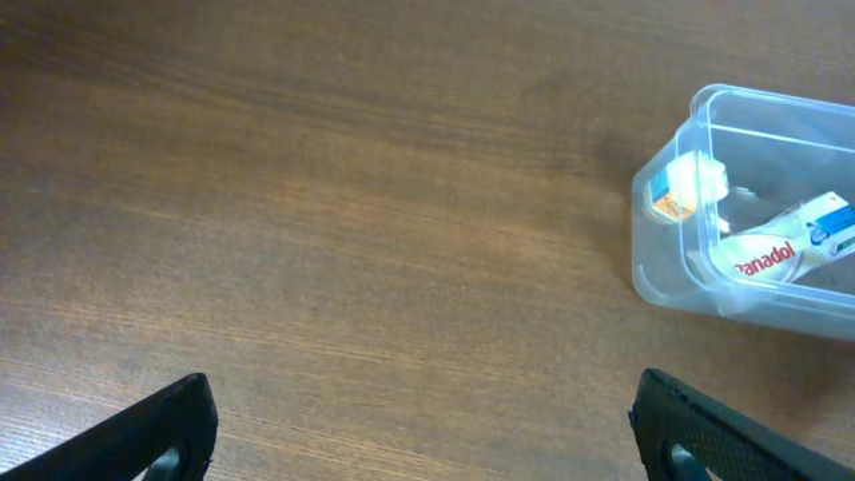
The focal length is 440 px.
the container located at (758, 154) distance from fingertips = 348 mm.
